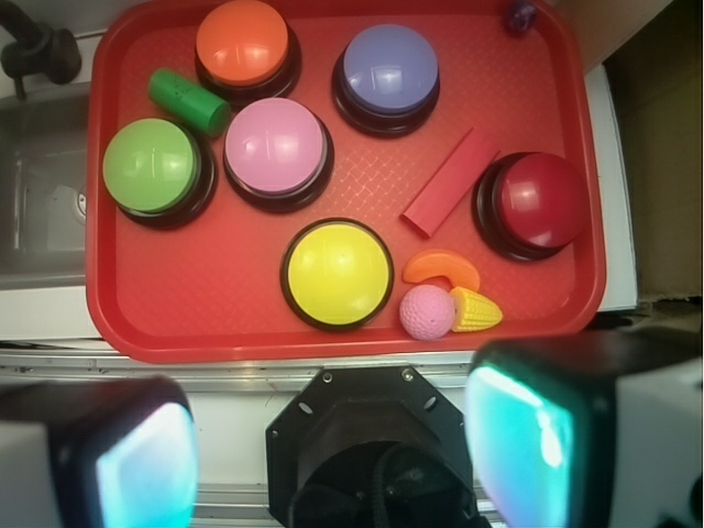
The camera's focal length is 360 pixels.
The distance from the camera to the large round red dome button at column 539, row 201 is 25.6 centimetres.
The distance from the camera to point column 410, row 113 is 27.1 centimetres.
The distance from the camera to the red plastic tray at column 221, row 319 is 28.3 centimetres.
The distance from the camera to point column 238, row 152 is 25.8 centimetres.
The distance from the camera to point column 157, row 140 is 26.1 centimetres.
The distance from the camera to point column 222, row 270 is 28.4 centimetres.
